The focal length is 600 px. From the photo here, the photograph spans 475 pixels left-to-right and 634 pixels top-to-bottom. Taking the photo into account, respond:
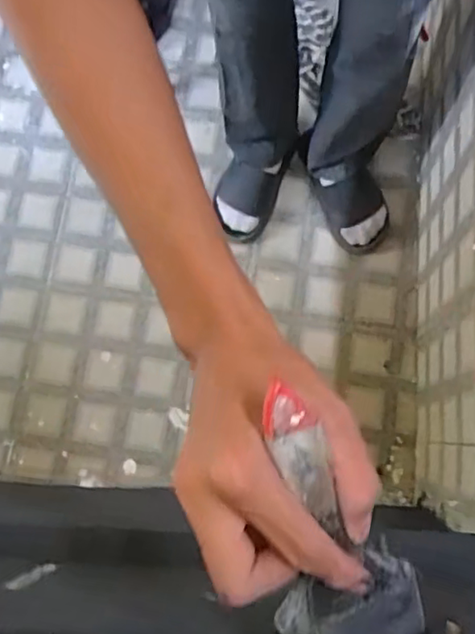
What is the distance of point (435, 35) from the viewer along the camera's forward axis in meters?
1.072

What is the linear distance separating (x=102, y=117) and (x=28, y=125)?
42.29 inches

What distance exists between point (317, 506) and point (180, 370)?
910 millimetres

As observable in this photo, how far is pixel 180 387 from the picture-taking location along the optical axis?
3.794 ft

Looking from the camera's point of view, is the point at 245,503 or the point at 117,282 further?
the point at 117,282

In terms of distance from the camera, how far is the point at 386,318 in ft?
3.757

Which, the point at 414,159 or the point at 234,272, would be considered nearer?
the point at 234,272

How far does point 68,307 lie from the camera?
121.6 centimetres

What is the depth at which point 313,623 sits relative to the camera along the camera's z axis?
28.4 cm

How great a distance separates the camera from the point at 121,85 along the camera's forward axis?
1.065 feet

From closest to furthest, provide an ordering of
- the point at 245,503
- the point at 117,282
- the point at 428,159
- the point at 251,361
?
the point at 245,503, the point at 251,361, the point at 428,159, the point at 117,282

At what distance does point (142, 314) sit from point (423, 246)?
54.9 cm

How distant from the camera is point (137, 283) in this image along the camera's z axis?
120.7cm

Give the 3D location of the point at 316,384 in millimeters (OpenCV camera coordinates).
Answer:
(39, 33, 288)

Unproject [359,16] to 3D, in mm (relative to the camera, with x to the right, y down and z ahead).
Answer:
(147, -360, 706)

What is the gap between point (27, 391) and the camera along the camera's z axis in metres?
1.187

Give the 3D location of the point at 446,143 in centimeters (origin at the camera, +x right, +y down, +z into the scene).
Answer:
(33.9, -28.0, 94.4)

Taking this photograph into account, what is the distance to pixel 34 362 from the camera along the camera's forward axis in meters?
1.197

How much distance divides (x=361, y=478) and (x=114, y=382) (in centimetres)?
95.6

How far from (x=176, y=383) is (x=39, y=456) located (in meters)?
0.283

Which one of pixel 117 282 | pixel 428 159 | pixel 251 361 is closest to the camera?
pixel 251 361

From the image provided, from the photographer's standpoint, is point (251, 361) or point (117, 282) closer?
point (251, 361)

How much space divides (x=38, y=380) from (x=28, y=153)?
0.470 m
